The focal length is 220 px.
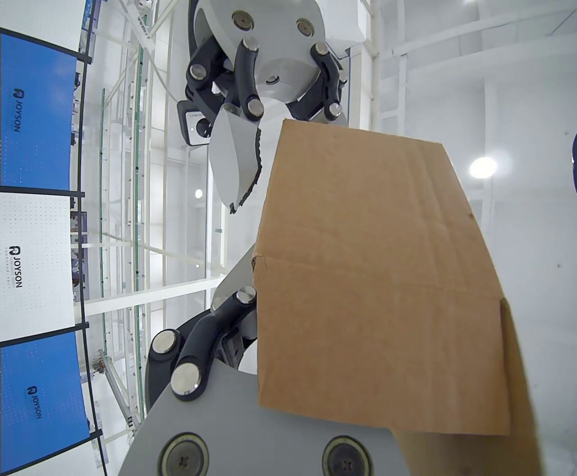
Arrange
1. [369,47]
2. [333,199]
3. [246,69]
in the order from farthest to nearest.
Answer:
[369,47], [246,69], [333,199]

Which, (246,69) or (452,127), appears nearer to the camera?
(246,69)

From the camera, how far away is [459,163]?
2872 millimetres

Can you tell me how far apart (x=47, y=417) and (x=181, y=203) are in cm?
372.7

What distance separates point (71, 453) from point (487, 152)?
595.9 cm

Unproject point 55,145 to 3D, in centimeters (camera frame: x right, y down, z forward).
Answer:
(-208.9, -85.1, 198.4)

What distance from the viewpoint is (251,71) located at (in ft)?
0.352

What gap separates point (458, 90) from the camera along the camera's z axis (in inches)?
103.17

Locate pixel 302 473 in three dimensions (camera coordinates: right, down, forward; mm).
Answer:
(7, 52, 43)

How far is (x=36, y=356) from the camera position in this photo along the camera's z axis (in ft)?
6.128

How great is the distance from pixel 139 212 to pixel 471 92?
19.082 ft

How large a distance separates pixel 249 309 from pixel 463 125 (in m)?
3.997

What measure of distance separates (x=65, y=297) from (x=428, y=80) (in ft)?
17.218

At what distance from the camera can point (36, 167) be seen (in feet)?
6.183

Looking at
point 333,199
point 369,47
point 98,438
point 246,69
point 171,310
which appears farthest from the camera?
point 171,310

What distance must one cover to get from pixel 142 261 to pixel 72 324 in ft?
8.006

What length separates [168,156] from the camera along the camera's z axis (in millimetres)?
4415

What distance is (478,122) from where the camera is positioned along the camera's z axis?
100.64 inches

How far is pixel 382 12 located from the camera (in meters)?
3.009

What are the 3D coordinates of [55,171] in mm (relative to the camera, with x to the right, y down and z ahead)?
(-2094, -603, 2006)

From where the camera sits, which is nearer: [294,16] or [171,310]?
[294,16]

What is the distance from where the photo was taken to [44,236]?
200.0cm

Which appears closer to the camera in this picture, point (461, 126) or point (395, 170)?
point (395, 170)
